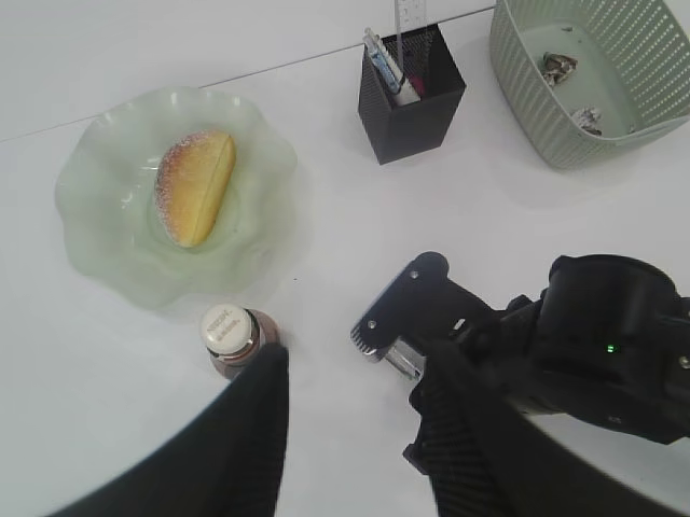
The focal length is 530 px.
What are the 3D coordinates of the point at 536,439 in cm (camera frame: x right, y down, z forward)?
(2.8, 3.0, 8.0)

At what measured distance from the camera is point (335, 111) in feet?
1.91

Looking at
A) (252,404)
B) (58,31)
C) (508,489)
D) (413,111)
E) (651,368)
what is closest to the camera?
(508,489)

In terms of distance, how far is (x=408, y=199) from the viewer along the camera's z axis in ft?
1.81

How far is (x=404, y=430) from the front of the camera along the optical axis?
1.568 ft

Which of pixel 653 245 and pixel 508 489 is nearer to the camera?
pixel 508 489

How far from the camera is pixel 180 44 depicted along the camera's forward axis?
1.984 ft

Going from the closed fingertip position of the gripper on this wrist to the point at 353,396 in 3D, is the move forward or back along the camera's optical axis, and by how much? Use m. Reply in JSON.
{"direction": "forward", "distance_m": 0.366}

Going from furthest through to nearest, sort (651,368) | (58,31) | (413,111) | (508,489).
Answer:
1. (58,31)
2. (413,111)
3. (651,368)
4. (508,489)

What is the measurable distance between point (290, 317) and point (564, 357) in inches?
12.35

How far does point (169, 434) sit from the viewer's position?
47.2 centimetres

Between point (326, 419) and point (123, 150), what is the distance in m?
0.32

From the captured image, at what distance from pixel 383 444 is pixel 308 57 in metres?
0.42

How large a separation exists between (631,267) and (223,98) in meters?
0.41

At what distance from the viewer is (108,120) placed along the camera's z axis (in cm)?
51.0

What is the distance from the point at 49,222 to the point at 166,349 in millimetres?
180

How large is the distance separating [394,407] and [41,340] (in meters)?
0.33

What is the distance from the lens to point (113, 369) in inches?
19.23

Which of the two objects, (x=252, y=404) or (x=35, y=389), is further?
(x=35, y=389)

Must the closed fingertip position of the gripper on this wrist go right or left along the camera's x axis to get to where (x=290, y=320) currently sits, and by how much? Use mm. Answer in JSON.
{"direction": "left", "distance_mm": 55}

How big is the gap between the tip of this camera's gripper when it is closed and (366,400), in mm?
382

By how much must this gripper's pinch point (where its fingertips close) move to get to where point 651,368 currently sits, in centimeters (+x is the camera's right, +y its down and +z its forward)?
(11.9, 1.9, 9.2)

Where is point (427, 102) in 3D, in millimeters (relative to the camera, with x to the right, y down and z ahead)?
(71, -121, 465)

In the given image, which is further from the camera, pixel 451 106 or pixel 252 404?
pixel 451 106

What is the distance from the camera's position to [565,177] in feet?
1.85

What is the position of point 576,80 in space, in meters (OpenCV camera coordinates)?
(0.260, -0.182, 0.603)

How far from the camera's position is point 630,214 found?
1.815ft
